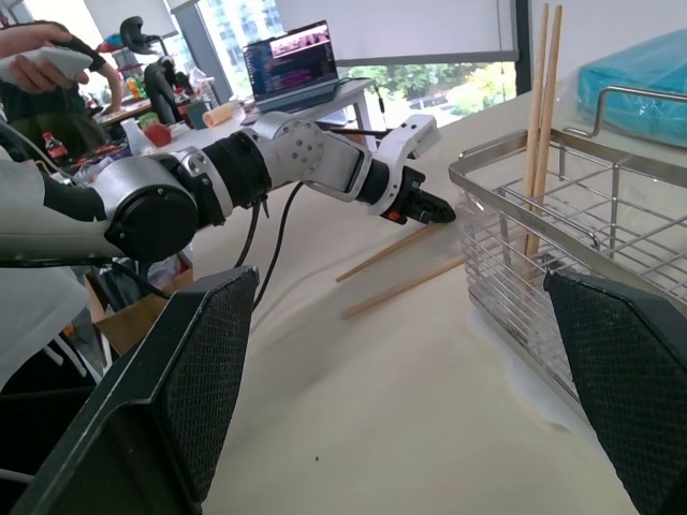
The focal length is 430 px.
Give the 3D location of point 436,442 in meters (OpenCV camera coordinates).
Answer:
(0.065, 0.124, 0.281)

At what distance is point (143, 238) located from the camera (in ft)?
0.998

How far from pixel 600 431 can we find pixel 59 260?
335 millimetres

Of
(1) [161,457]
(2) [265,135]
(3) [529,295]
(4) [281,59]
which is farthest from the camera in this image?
(4) [281,59]

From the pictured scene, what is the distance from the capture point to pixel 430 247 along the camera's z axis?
1.535 ft

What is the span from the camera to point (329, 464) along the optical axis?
0.945 ft

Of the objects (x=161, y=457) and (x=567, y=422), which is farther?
(x=567, y=422)

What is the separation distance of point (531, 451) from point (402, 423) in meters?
0.085

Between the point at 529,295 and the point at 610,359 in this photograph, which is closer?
the point at 610,359

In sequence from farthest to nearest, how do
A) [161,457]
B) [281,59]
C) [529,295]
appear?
[281,59]
[529,295]
[161,457]

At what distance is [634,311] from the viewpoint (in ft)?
0.231

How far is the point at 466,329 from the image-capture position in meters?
0.358

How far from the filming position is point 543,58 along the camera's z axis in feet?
1.002

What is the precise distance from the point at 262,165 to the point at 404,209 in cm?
17.7

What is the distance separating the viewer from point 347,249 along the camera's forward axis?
20.14 inches

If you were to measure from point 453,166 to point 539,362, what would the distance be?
5.78 inches

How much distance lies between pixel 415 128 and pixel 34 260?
0.362 metres

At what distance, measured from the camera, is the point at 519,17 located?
3.593 feet

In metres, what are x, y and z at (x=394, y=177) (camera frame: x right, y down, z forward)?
(0.058, -0.082, 0.440)

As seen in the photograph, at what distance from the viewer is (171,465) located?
62 mm

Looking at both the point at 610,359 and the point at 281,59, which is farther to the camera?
the point at 281,59

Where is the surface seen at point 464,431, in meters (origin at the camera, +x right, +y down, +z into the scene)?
(0.084, 0.117, 0.282)

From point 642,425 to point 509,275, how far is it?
0.231m
